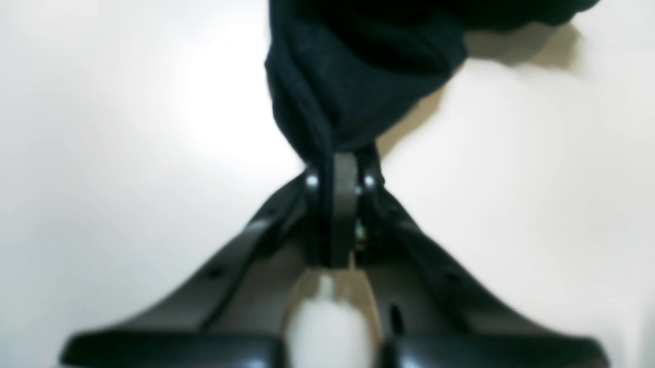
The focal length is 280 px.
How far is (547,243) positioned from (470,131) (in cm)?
7.1

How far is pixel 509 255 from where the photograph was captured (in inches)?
5.50

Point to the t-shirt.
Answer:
(358, 76)

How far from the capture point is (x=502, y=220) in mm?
143

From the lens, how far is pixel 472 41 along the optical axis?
16.5 centimetres

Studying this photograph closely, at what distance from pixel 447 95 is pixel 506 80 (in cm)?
4.1

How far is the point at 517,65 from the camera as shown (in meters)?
0.165

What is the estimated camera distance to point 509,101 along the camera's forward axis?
159mm

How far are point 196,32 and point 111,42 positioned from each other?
40 millimetres

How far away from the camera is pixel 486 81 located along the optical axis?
0.526 feet

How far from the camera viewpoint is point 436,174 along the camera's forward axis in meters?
0.144

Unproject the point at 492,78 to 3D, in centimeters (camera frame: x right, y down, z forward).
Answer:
(9.2, -6.3, 16.1)

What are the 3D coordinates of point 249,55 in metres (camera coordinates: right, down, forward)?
(-0.043, -0.068, 0.143)

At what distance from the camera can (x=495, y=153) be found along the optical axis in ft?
0.494
